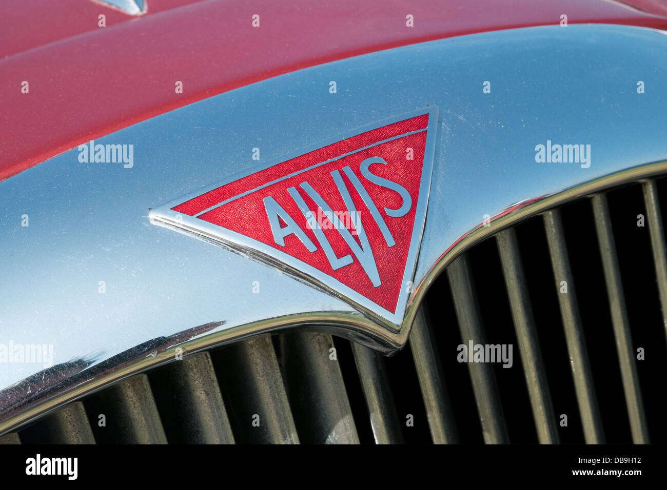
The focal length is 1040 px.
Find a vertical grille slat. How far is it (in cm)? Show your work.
Location: (620, 320)
Opposite edges: (598, 194), (640, 442)
Span in the image = sqrt((640 - 598)**2 + (442 - 194)**2) = 252 px
Real span ~ 6.1 cm
Depth = focal length * real span / span in the image = 1040 * 6.1 / 252 = 25.2 cm
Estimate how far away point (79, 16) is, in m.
0.248
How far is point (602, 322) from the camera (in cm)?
25.6
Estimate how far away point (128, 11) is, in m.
0.249
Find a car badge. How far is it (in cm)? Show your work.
Location: (329, 213)
Opposite edges: (151, 221), (427, 201)
Span in the image = sqrt((427 - 151)**2 + (221 - 201)**2) = 277 px
Real span ~ 5.8 cm
Depth = focal length * real span / span in the image = 1040 * 5.8 / 277 = 21.8 cm
